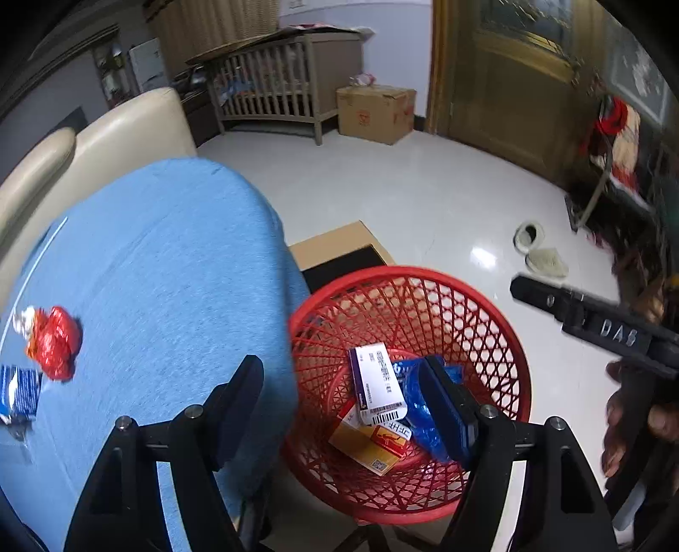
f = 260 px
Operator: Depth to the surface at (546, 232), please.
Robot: Approx. 42.2 in
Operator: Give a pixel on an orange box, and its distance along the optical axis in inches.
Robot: (361, 444), 9.3 in
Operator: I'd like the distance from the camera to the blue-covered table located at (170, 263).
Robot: Approx. 9.0 in
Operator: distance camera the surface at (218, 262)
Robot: Approx. 8.8 in
